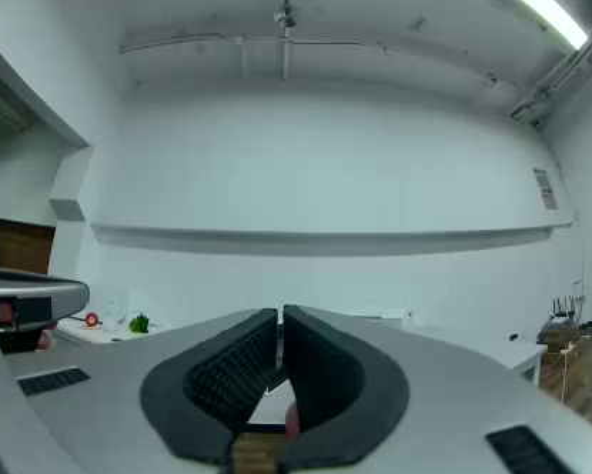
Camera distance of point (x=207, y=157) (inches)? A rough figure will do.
~60 inches
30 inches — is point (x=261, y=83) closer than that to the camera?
no
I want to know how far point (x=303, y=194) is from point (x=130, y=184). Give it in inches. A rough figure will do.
~55 inches
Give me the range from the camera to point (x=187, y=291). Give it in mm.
~1472 millimeters
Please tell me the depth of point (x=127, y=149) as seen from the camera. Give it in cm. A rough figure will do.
~149 centimeters
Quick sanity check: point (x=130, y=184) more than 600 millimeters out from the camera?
yes
